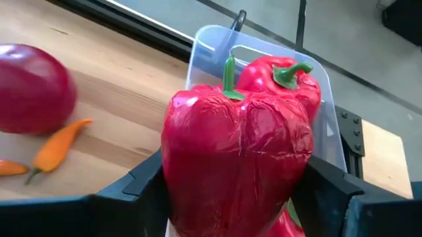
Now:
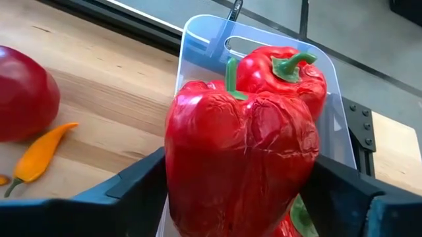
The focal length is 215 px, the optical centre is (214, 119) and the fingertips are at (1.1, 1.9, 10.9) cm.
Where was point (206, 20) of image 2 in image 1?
[215, 30]
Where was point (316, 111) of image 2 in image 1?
[311, 116]
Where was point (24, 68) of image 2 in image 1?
[50, 67]
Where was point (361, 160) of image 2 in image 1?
[350, 163]
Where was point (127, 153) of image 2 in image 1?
[137, 149]
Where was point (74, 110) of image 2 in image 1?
[89, 108]
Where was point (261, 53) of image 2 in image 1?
[263, 62]
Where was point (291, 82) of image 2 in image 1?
[290, 89]
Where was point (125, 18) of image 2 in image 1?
[138, 24]
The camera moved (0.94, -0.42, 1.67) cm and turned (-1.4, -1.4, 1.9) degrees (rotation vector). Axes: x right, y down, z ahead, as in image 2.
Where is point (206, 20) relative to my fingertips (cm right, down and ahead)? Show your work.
Same point in image 1: (215, 30)
Lens distortion: small
With the camera's turn undone = (215, 30) rotated by (1.4, 1.4, -1.9) degrees = (217, 24)
Shift in x = 217 - 206 = 11 px
Pixels from centre = 217 - 214 = 3 px
Depth = (focal length * move right - pixels from centre * move ahead) / shift = (215 * 0.94 - 3 * 1.67) / 11 = (202.1 - 5.01) / 11 = 197.09 / 11 = 17.9 cm
Right of the camera: about -0.7 cm
Down from the camera: about -8.4 cm
From the fingertips = (right, down, depth) - fingertips = (-0.7, -8.4, 17.9) - (1.1, 1.9, 10.9) = (-1.8, -10.3, 7.0) cm
Between the fingers? no
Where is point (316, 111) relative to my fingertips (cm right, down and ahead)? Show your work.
Same point in image 1: (311, 116)
Lens distortion: small
With the camera's turn undone = (311, 116) rotated by (1.4, 1.4, -1.9) degrees = (317, 107)
Shift in y = 107 - 111 = -4 px, too small to triangulate
Depth: about 17.1 cm
Right of the camera = (x - centre x) * depth / focal length = (316 - 214) * 17.1 / 215 = 8.1 cm
Down from the camera = (y - centre y) * depth / focal length = (111 - 119) * 17.1 / 215 = -0.6 cm
From the fingertips = (right, down, depth) - fingertips = (8.1, -0.6, 17.1) - (1.1, 1.9, 10.9) = (7.0, -2.5, 6.2) cm
Between the fingers? no
